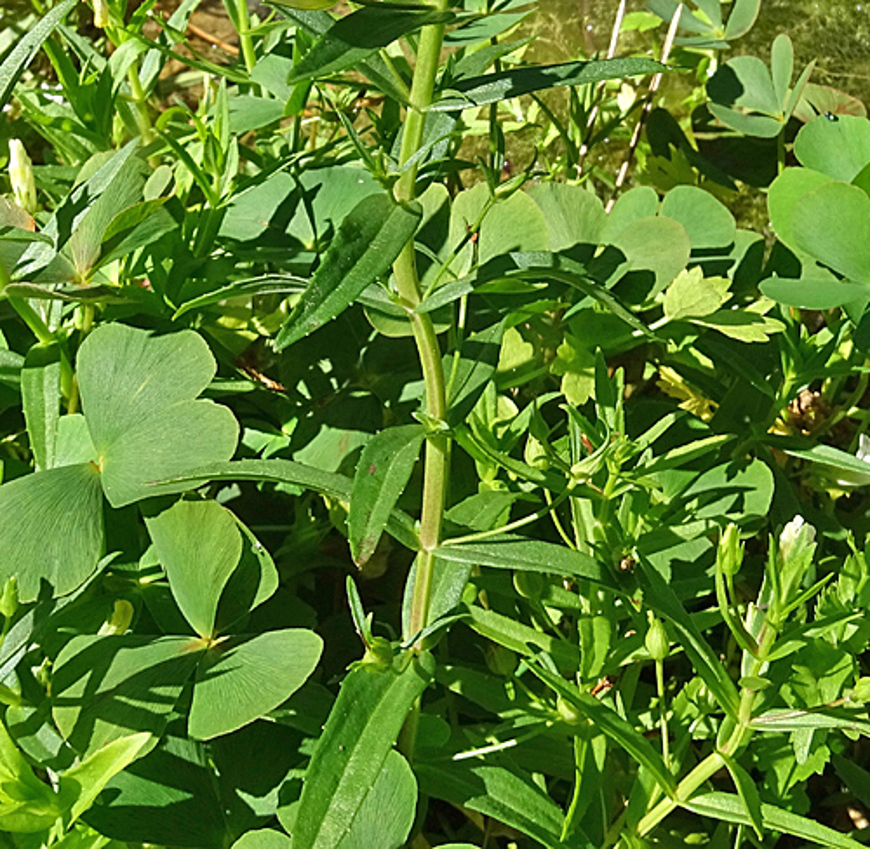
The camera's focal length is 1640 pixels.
<question>Give me a length estimate for the narrow pointed leaf at 291,477. Give it in centimetres. Roughly is fine.</question>
<answer>~3 centimeters.</answer>
<question>What is the depth value of the green plant stem at 724,748, in centimetres? Roughly is fine.</question>
<answer>~20 centimeters.</answer>
<question>How much is the width of the shaded leaf at 150,409, in centimetres? Roughly is fine.</question>
<answer>~2 centimeters.</answer>
